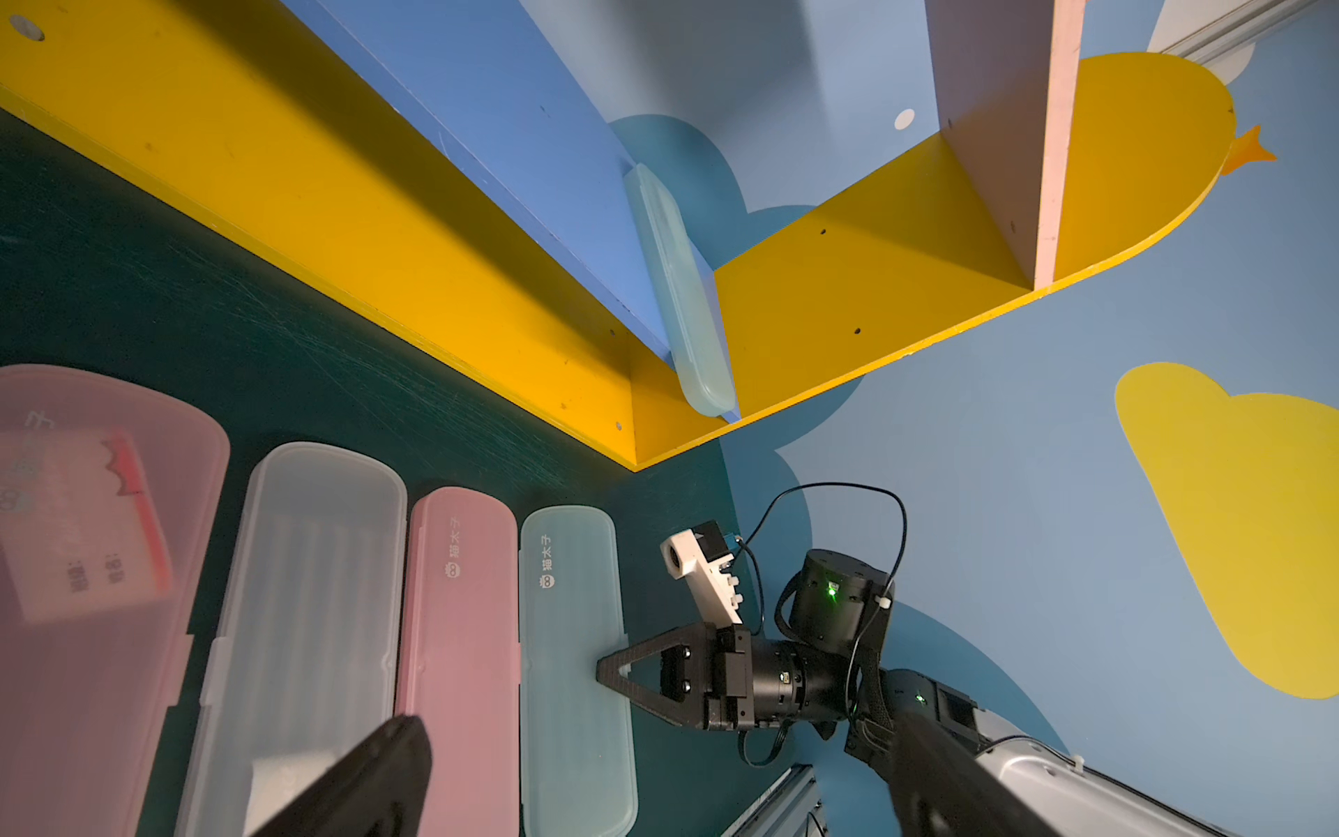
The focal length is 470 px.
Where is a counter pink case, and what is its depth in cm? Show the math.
Position in the image: (457, 687)
Endpoints: (400, 662), (520, 662)
Size in pixels = 520 - 400 = 120 px
Actual size ~ 7.7 cm
Distance = focal length * actual size / size in pixels = 470 * 7.7 / 120 = 30.2 cm
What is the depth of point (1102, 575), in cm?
57.9
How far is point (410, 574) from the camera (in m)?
0.284
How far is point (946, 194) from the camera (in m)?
0.422
